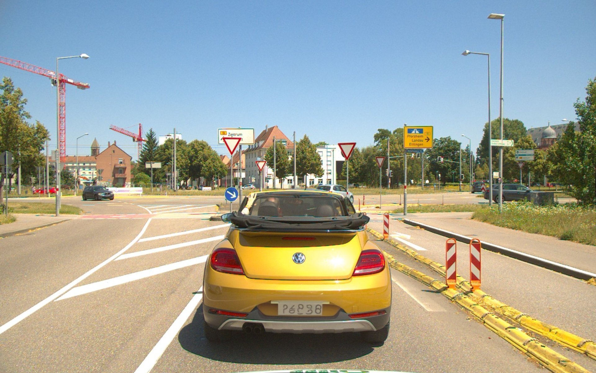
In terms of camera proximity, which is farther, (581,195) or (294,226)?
(581,195)

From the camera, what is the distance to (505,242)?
41.4ft

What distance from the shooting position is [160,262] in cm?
1005

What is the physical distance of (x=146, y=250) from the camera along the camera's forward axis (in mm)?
11962

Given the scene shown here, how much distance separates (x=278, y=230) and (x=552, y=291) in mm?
5023

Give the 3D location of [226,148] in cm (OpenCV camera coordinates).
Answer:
(-319, -140, 2084)

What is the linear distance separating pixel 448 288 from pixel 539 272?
293 centimetres

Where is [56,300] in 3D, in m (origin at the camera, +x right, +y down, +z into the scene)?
(-3.41, 1.53, 6.92)

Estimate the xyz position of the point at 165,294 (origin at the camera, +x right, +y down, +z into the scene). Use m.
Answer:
(-1.92, 1.48, 7.02)

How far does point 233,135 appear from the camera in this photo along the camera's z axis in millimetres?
25349

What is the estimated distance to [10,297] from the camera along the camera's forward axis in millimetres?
7098

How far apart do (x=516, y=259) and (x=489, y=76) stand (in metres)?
24.8

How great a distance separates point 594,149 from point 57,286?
23.5 metres

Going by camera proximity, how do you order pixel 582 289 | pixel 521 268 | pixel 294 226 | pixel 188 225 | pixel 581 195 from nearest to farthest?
pixel 294 226 → pixel 582 289 → pixel 521 268 → pixel 188 225 → pixel 581 195

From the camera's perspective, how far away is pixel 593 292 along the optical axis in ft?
24.1

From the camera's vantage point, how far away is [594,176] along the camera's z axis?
23677 mm

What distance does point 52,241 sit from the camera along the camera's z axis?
585 inches

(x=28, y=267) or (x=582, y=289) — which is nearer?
(x=582, y=289)

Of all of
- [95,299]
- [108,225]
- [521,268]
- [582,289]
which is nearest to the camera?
[95,299]

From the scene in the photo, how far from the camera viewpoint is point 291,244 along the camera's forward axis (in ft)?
14.6

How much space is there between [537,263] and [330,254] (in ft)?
24.3

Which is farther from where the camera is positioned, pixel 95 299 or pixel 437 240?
pixel 437 240

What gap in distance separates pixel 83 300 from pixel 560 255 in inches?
355
